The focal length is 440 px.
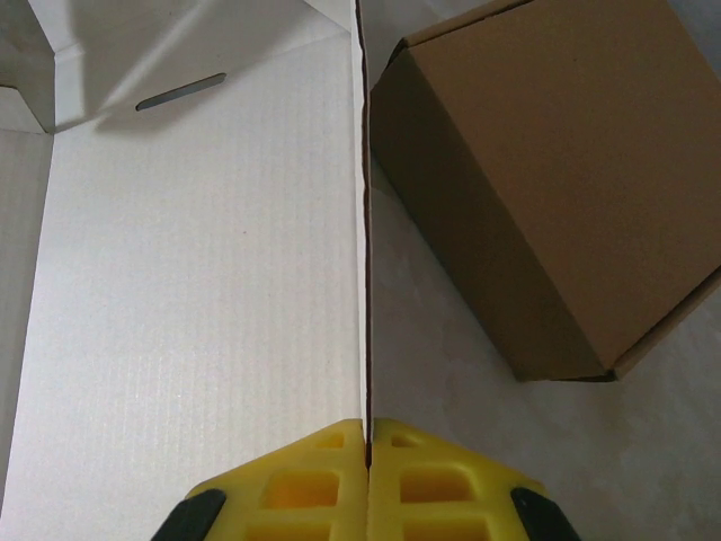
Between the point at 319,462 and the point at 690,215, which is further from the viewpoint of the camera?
the point at 690,215

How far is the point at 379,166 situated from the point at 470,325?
8.6 centimetres

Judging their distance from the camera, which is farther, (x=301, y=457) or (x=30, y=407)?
(x=30, y=407)

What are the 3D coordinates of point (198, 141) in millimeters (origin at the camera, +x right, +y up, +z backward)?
(-59, 49, -161)

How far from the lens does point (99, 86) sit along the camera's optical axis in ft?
0.571

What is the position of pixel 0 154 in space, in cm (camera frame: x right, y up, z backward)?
(-13.6, 4.6, -16.6)

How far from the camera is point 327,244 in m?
0.136

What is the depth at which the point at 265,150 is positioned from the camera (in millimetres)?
150

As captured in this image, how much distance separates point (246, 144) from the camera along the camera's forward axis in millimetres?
153

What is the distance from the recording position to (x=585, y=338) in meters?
0.162

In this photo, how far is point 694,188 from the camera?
194mm

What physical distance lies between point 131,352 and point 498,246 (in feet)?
0.453

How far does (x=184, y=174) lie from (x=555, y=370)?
0.164m

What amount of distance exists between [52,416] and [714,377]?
0.313 m

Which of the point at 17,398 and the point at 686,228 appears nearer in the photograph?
the point at 17,398

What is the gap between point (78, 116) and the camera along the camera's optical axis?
0.564 feet

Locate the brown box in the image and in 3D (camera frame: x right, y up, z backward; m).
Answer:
(552,192), at (0.074, 0.032, -0.171)

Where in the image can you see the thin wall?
(363, 224)

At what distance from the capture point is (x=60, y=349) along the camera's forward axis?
0.491 ft
